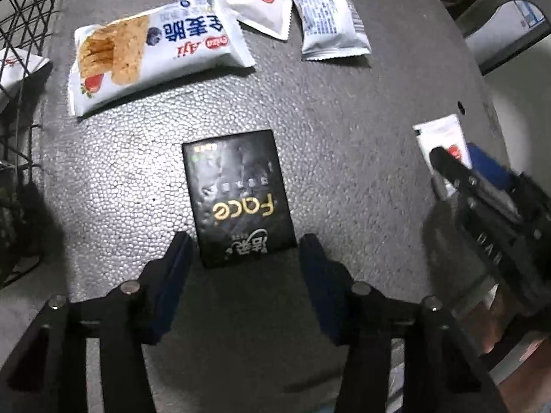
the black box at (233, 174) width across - 4.9cm
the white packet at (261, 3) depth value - 15.5cm
